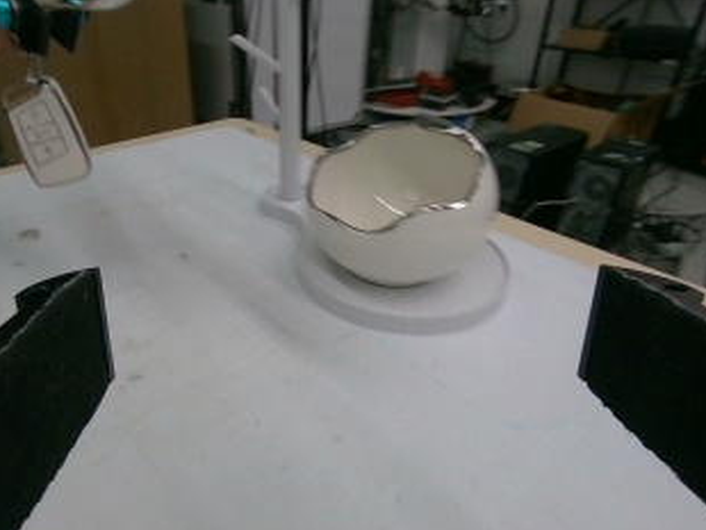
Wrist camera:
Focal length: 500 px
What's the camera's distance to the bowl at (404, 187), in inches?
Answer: About 15.7 in.
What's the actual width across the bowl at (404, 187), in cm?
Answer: About 12.7 cm.
